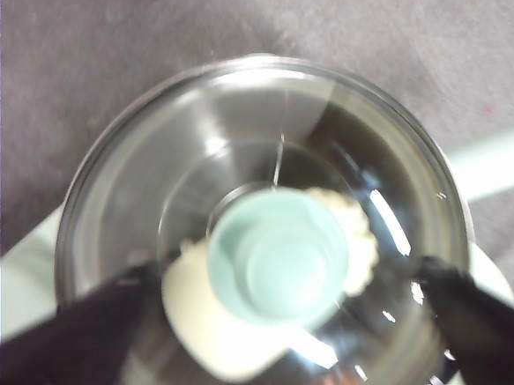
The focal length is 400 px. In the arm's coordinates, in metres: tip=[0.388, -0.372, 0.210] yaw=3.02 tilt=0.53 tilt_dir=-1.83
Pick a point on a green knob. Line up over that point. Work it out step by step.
Green knob: pixel (278, 266)
Where the gripper would land: (291, 270)
Gap right in the image ≈ -0.005 m
Gap up in the image ≈ 0.002 m
Image right, in the arm's axes = (cos(yaw), sin(yaw)) = (cos(3.02), sin(3.02)) = (-0.993, 0.121)
Image up, in the arm's axes = (-sin(yaw), cos(yaw)) = (-0.121, -0.993)
Move = gap right * image right + gap up * image up = -0.005 * (-0.993, 0.121) + 0.002 * (-0.121, -0.993) = (0.005, -0.003) m
New position = tip + move = (0.388, -0.372) + (0.005, -0.003) = (0.393, -0.375) m
Distance to move = sqrt(0.005^2 + (-0.003)^2) = 0.006 m
Lined up to begin with (within 0.02 m)? 0.006 < 0.02, so yes
